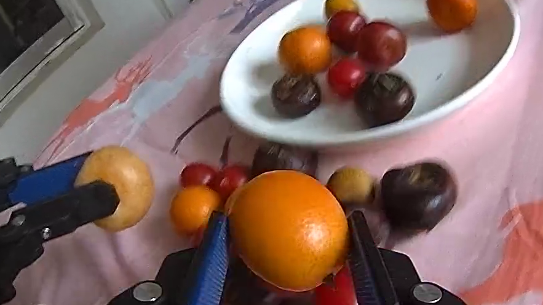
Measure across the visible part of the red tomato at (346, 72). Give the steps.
Real size: about 3.0 cm
Endpoints: (334, 91), (356, 59)
Apparent size = sqrt((356 - 334)^2 + (91 - 59)^2) = 39 px
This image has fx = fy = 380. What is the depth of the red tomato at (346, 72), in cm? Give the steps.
Depth = focal length * real size / apparent size = 380 * 3.0 / 39 = 29.2 cm
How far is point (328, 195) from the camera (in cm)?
12.0
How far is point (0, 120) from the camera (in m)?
1.02
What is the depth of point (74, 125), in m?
0.47
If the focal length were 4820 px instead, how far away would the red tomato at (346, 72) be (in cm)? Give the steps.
Depth = focal length * real size / apparent size = 4820 * 3.0 / 39 = 370.8 cm
